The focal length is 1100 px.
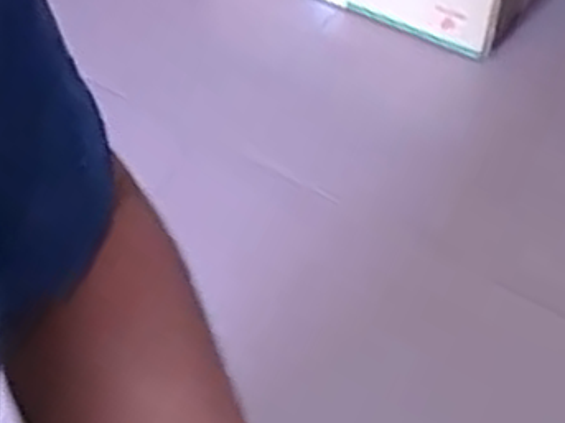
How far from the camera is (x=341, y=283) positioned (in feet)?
4.098

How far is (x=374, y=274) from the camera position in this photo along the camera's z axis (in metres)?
1.232

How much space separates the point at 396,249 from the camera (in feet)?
4.002

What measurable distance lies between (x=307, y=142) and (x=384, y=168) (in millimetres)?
118

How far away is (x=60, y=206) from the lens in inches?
14.52

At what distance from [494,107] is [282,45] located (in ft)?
1.025

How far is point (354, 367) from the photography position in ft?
4.069

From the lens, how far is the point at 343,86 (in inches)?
61.27

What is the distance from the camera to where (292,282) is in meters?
1.270

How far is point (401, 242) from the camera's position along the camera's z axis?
1.214 meters

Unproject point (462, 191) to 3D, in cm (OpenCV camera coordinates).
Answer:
(25.6, -2.8, 155.9)

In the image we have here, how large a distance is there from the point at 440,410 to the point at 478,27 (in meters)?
0.481

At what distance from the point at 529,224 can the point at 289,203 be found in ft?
1.330

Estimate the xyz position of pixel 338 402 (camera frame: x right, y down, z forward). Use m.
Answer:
(0.064, 0.216, 1.244)

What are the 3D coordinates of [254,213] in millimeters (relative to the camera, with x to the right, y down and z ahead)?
(-32, 2, 1291)

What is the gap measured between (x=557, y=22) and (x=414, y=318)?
54.1cm

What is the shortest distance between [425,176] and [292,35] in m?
0.276

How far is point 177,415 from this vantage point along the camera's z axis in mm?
394

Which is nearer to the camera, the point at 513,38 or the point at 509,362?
the point at 509,362
